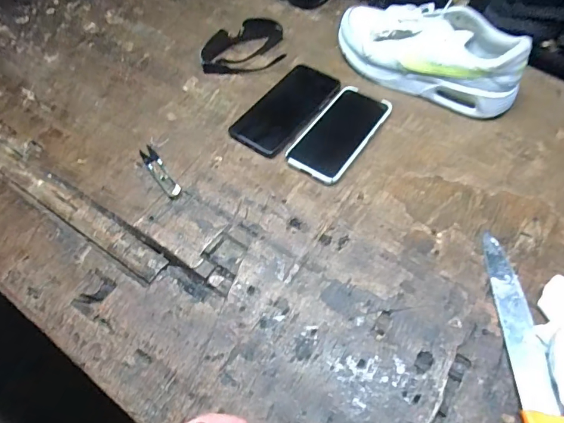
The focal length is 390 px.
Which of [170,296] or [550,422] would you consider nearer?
[550,422]

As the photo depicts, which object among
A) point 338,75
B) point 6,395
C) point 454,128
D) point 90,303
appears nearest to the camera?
point 90,303

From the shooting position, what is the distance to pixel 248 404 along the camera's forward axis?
0.354 m

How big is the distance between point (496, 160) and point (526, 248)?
124 millimetres

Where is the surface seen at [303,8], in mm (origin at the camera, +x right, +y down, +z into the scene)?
(39, -368, 698)

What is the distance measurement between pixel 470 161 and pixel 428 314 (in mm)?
215

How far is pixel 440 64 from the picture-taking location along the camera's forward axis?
1.668 ft

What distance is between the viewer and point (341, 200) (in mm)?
468

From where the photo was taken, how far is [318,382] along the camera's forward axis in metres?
0.361

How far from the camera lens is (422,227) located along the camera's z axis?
0.443 meters

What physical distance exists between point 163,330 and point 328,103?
1.192 feet

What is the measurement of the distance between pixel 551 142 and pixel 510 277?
8.59 inches

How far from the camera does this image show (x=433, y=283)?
0.407m

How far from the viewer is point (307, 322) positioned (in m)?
0.391

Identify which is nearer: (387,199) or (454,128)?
(387,199)

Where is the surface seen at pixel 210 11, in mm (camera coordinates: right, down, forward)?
(-130, -367, 707)

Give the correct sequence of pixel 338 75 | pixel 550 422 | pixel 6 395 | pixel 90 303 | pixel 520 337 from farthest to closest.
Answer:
pixel 6 395 → pixel 338 75 → pixel 90 303 → pixel 520 337 → pixel 550 422

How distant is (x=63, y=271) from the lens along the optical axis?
43.6 cm

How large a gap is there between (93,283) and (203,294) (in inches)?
4.93

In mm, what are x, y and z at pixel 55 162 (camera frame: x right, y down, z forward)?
(-308, -67, 525)

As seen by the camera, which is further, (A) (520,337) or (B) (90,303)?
(B) (90,303)

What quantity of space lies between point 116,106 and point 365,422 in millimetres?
530

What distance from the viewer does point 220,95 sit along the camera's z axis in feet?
1.910
